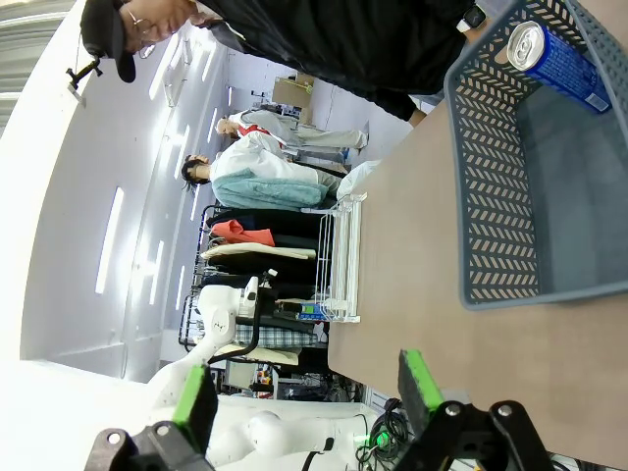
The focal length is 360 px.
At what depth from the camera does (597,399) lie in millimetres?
237

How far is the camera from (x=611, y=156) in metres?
0.258

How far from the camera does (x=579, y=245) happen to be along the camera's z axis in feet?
0.981

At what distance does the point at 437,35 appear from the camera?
605 mm

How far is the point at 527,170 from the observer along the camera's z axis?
0.387 m

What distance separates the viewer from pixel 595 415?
233mm

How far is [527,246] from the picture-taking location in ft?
1.216

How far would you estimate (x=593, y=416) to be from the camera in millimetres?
235

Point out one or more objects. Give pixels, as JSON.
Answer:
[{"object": "basket", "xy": [490, 196]}]
